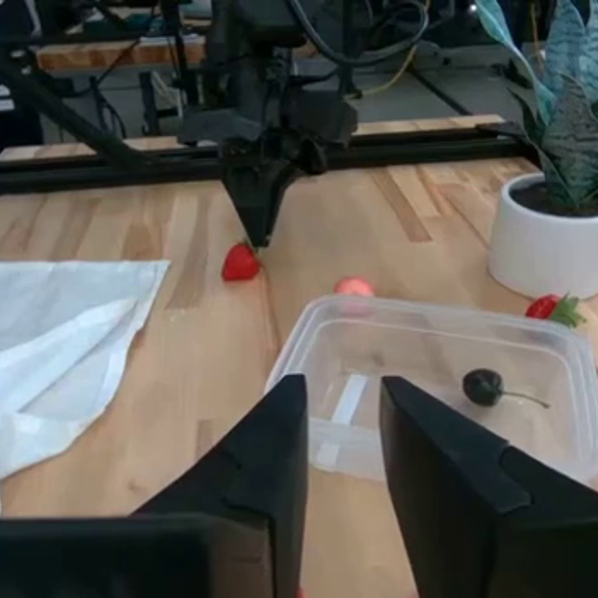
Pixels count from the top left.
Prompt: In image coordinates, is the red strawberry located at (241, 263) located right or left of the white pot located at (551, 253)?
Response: left

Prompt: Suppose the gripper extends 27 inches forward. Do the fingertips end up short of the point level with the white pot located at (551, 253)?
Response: nope

